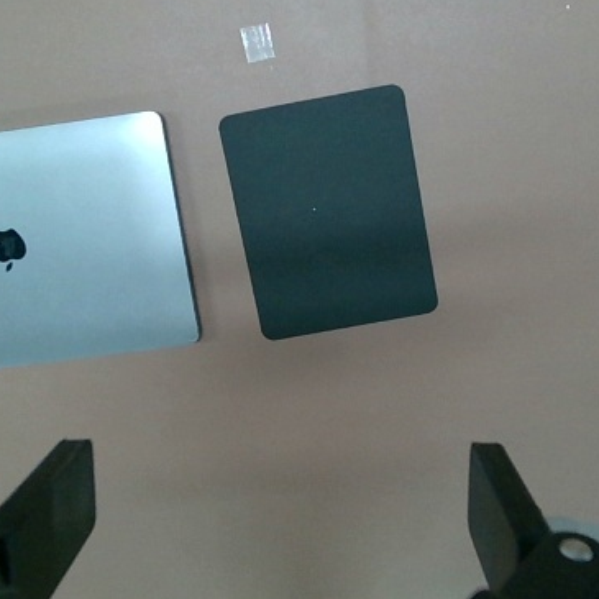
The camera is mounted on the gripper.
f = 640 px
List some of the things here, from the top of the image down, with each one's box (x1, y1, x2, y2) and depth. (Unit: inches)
1. clear tape piece: [240, 23, 276, 64]; 21.5 in
2. black mouse pad: [220, 85, 438, 340]; 22.4 in

